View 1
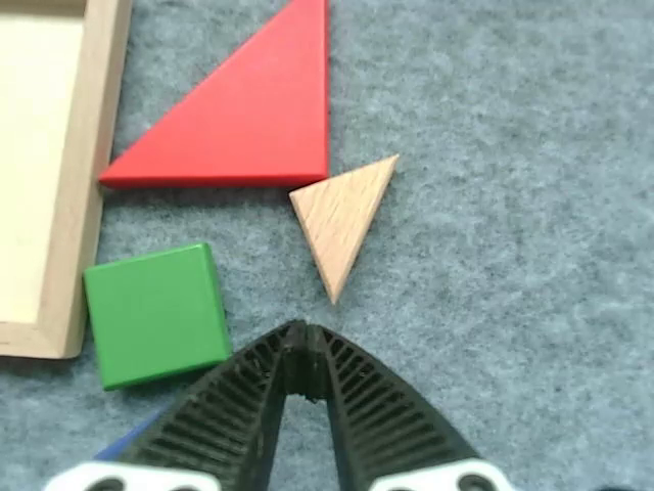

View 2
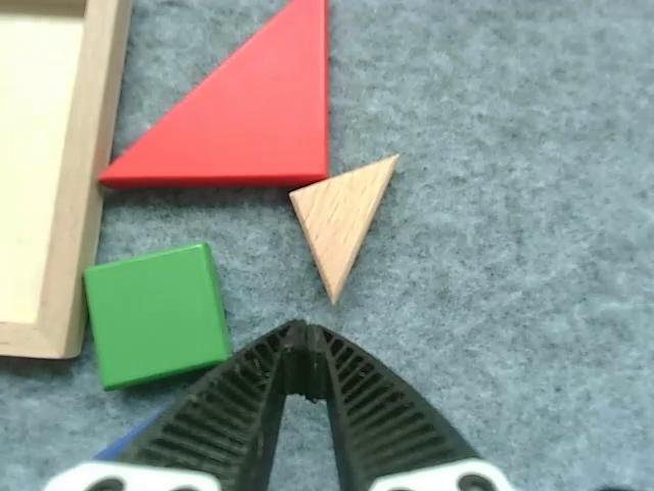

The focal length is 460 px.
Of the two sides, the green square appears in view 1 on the left.
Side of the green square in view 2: left.
